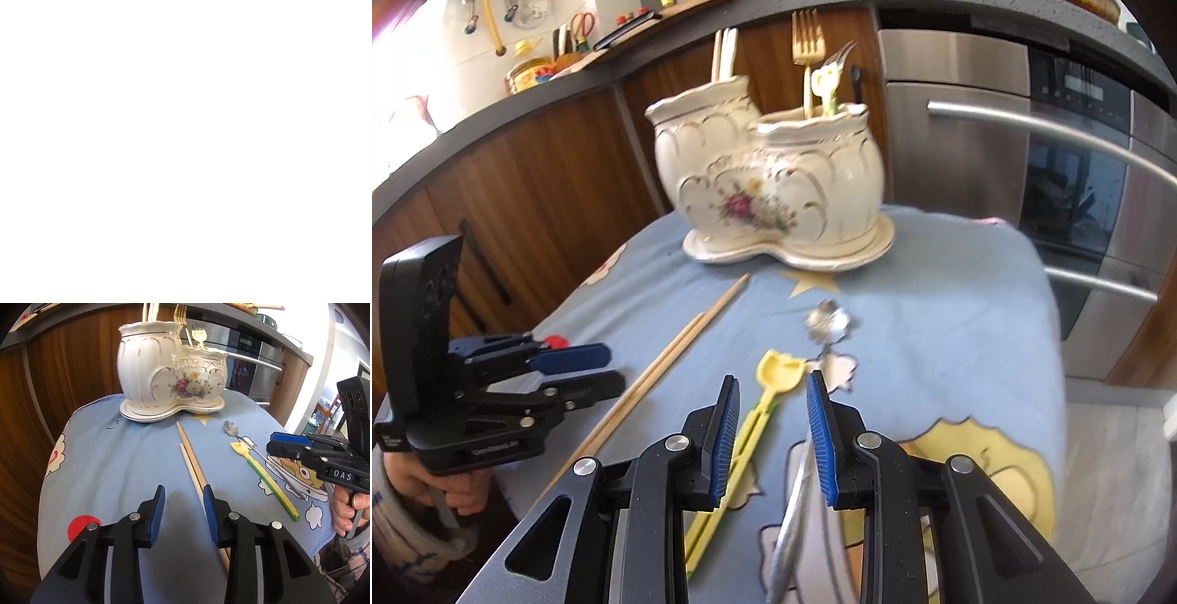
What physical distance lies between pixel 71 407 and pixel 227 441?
463 millimetres

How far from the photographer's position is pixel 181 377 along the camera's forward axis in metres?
0.174

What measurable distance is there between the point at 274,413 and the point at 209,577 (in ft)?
3.394

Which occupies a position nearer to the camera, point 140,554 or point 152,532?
point 152,532

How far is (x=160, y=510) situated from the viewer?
0.317 feet

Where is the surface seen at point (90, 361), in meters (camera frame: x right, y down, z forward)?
(-0.265, -0.260, 0.271)

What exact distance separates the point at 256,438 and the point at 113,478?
0.725ft

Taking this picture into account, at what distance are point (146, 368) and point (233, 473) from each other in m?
0.160

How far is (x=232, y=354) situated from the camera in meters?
0.388

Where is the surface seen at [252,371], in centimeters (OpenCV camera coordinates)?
(30.8, -37.1, 52.2)

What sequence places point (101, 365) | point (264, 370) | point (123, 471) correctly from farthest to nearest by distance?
point (264, 370)
point (101, 365)
point (123, 471)

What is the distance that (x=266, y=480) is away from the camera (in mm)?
155

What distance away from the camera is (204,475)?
6.16 inches

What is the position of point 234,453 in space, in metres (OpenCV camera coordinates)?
(0.067, 0.000, 0.188)

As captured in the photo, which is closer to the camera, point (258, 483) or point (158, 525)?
point (158, 525)

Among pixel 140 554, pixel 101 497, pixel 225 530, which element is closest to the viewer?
pixel 225 530

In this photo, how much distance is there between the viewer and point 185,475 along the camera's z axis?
15.4 cm

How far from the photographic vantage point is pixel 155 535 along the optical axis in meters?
0.073

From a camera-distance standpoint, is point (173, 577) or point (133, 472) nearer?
point (173, 577)

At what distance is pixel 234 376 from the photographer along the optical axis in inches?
20.24

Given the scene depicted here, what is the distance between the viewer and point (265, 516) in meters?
0.124

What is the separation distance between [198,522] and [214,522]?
0.050 m

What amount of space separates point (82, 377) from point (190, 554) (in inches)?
18.59
